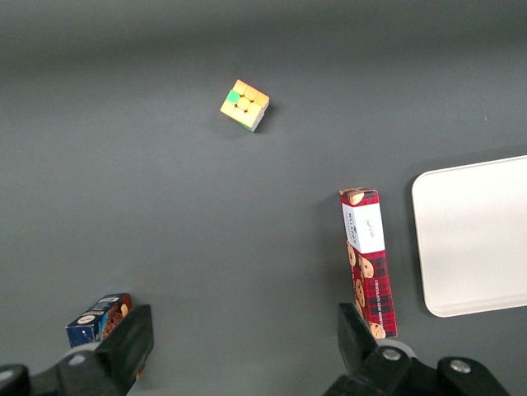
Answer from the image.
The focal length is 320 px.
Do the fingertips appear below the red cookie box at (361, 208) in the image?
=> Yep.
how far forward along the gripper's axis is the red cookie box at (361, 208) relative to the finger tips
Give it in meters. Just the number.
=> 0.320
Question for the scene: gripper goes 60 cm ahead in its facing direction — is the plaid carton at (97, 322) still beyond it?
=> Nope.
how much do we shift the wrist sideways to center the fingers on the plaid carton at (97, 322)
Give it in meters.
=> 0.251 left
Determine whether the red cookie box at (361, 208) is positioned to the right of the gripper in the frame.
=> Yep.
